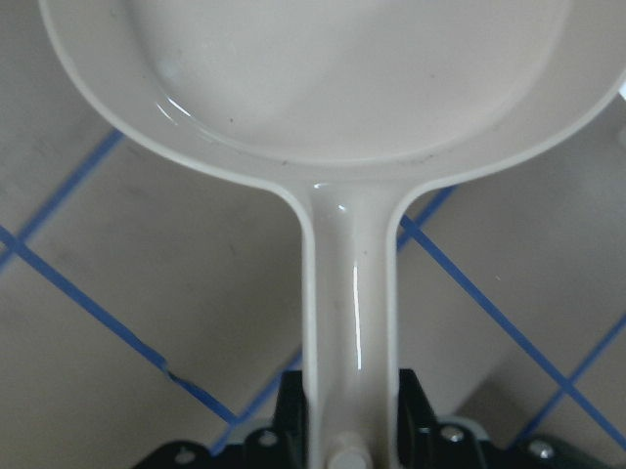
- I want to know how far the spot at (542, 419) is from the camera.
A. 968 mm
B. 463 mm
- B
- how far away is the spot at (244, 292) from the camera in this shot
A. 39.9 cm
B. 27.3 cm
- A
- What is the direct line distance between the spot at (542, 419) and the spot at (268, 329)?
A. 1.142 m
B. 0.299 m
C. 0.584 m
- B
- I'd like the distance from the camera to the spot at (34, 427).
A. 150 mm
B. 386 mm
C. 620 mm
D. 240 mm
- B
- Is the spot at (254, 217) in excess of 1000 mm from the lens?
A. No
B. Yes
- A
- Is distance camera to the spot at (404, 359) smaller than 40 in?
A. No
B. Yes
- B
